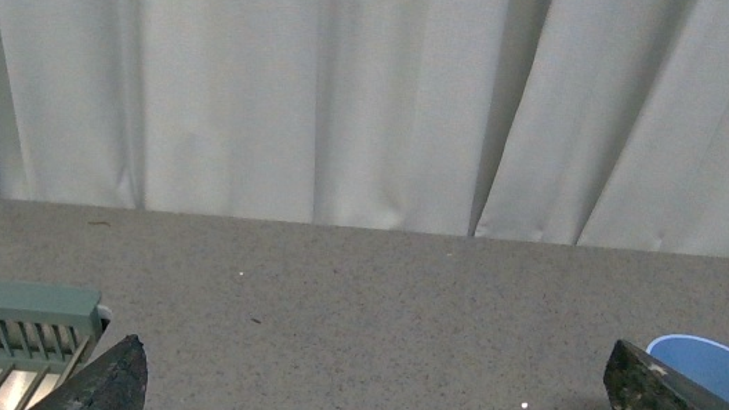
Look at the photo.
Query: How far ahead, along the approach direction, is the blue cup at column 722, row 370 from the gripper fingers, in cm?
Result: 19.9
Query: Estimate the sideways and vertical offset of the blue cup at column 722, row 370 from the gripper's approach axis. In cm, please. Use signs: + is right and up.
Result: [25.9, -17.8]
